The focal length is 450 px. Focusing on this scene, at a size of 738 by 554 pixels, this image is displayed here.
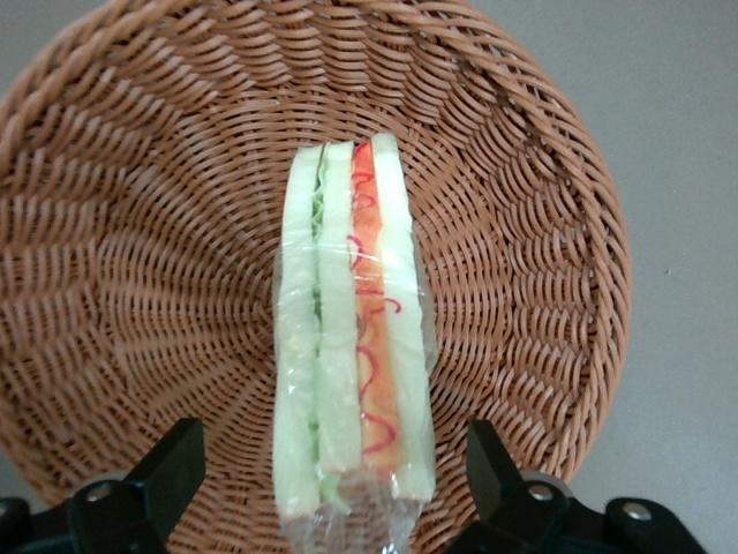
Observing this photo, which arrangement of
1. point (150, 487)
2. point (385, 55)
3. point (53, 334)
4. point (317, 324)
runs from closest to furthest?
point (150, 487), point (317, 324), point (385, 55), point (53, 334)

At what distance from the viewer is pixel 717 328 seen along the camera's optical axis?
0.853ft

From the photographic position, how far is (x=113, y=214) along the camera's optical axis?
0.225 metres

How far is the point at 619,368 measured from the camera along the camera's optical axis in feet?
0.651

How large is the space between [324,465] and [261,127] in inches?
6.38

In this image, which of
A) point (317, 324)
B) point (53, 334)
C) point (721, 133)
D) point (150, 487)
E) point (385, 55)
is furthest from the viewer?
point (721, 133)

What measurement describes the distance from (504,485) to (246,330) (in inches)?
6.38

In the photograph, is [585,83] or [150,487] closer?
[150,487]

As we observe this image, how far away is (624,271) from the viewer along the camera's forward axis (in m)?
0.190

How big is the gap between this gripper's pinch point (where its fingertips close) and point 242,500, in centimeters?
12.3

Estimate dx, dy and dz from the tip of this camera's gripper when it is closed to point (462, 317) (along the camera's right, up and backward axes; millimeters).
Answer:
(60, 34, -72)

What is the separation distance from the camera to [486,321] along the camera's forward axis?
0.772 feet

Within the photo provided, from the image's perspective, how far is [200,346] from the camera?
0.236m

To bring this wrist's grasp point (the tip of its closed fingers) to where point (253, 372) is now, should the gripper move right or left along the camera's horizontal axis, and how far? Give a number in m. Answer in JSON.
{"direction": "left", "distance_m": 0.052}

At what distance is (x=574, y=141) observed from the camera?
179 mm

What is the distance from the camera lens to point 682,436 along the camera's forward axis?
0.892ft

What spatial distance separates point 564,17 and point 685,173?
106 millimetres

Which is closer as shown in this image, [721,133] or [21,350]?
[21,350]

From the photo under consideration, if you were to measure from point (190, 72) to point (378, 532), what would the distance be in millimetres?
198

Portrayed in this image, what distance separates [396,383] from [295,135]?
0.139m

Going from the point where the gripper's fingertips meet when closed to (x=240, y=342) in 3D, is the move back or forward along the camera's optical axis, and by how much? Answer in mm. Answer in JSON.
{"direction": "forward", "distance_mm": 76}

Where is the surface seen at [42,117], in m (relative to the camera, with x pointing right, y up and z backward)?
(-0.133, 0.067, -0.179)

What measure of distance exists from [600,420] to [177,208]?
0.740 ft

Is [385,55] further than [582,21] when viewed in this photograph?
No

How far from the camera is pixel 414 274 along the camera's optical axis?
0.502 ft

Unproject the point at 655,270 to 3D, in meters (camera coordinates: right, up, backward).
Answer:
(0.161, 0.007, -0.252)

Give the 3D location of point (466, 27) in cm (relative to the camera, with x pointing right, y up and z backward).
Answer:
(3.7, 9.9, -17.2)
